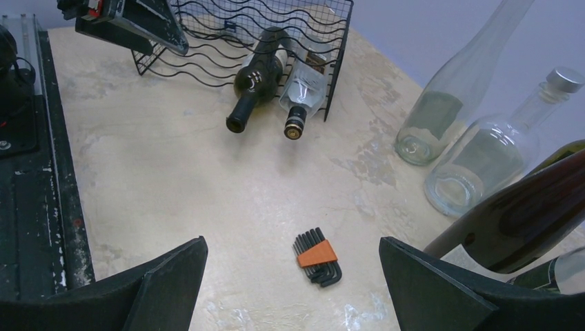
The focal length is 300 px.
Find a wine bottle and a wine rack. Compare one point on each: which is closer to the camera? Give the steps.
Wine bottle: pixel (259, 76), depth ≈ 50.3 cm
Wine rack: pixel (224, 24), depth ≈ 67.2 cm
Depths: 50.3 < 67.2
Closer: wine bottle
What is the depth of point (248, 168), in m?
0.474
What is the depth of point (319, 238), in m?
0.413
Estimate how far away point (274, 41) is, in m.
0.575
